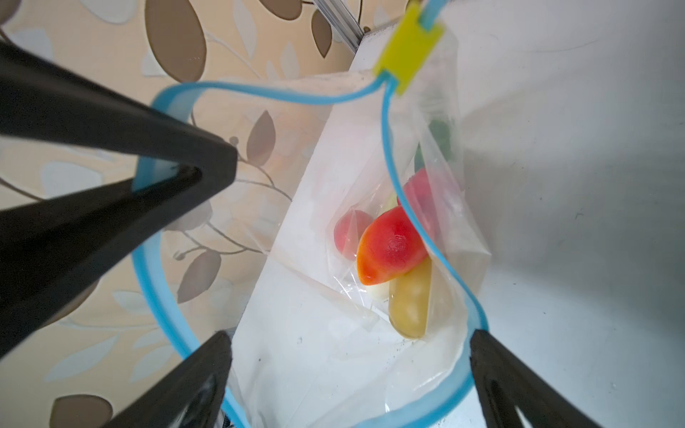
- Need the yellow potato's length. Use metres. No need to be exact.
- around 0.06 m
- Is the yellow potato small enough across to fit a 0.068 m opening? Yes or no?
- yes
- Could you estimate how far the yellow potato is from the camera? Use metres. No need to be exact.
- around 0.21 m
- Compute the norm of the vector from the orange-red pepper located at (x=389, y=246) to the yellow potato located at (x=409, y=300). Use metres. No need to be exact.
- around 0.05 m
